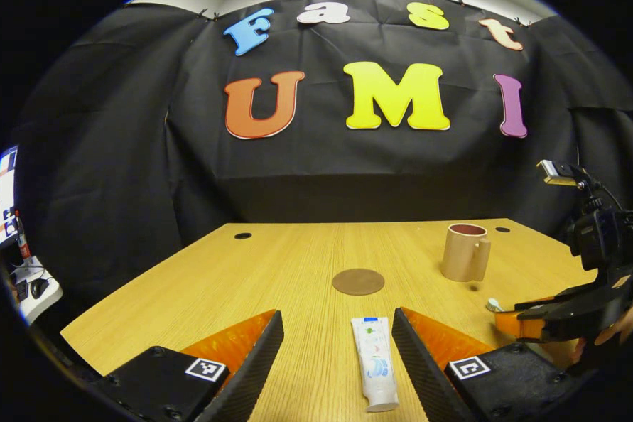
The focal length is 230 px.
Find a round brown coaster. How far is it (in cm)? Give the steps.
Pixel: (359, 280)
Endpoints: (332, 282), (384, 282)
Size in the image = 384 - 332 = 52 px
Real size ≈ 8.9 cm
Depth = focal length * real size / size in the image = 230 * 8.9 / 52 = 39.4 cm
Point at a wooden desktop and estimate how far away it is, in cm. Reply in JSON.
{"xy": [286, 266], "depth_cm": 42.6}
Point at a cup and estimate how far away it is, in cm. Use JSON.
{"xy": [465, 251], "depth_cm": 32.1}
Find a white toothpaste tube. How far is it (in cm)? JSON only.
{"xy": [375, 366], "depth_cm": 17.5}
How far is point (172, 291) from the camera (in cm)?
30.1
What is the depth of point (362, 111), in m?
0.650
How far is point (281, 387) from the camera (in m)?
0.156
